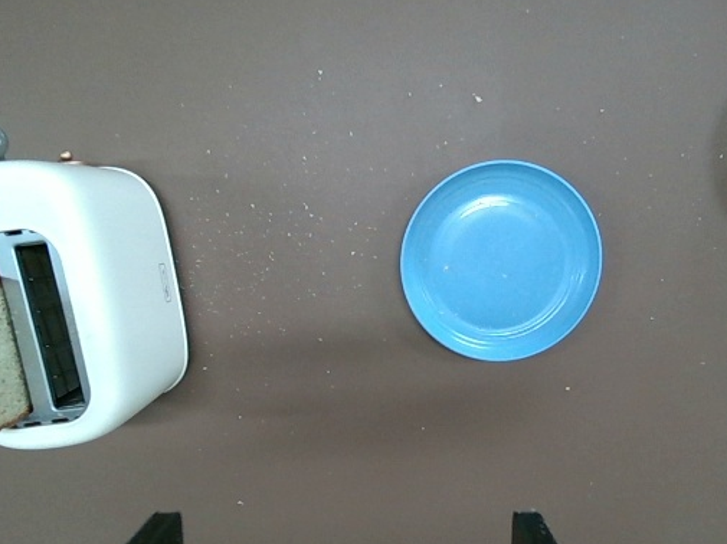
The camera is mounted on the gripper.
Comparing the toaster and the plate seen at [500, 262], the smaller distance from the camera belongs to the toaster.
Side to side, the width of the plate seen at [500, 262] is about 19.7cm.
